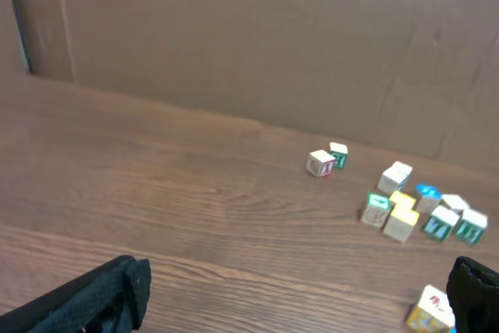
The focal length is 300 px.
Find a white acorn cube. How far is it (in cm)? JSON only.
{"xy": [375, 214], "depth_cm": 38.9}
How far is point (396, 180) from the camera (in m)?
0.451
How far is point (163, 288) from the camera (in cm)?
26.2
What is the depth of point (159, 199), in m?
0.360
